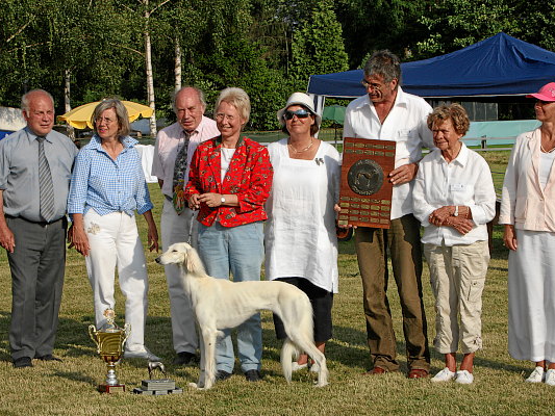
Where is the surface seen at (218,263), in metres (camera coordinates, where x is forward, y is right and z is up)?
(5.55, -0.39, -0.37)

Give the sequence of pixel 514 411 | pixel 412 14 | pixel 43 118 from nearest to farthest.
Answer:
pixel 514 411, pixel 43 118, pixel 412 14

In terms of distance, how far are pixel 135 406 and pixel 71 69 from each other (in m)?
30.6

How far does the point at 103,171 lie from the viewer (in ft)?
19.7

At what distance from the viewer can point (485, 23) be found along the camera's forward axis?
1326 inches

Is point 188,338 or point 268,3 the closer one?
point 188,338

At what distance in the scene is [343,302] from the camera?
8524 millimetres

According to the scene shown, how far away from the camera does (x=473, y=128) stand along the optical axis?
119 feet

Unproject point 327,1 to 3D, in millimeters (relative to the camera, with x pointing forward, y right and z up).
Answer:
(51436, 3055, 12631)

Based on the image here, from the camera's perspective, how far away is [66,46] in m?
32.6

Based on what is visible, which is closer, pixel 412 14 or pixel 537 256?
pixel 537 256

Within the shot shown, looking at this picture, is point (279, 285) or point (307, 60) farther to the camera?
point (307, 60)

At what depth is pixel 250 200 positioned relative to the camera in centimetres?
542

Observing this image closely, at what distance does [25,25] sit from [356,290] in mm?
25572

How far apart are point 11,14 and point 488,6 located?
18580 mm

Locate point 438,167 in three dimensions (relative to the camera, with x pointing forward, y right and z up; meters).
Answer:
(5.32, 1.02, 0.25)

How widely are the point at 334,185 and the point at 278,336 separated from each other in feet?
3.69

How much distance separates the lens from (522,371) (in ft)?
18.8

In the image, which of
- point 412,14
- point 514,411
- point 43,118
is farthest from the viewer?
point 412,14

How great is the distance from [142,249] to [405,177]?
83.7 inches

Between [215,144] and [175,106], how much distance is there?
751mm

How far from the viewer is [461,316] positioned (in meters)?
5.37

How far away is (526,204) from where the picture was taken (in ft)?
17.5
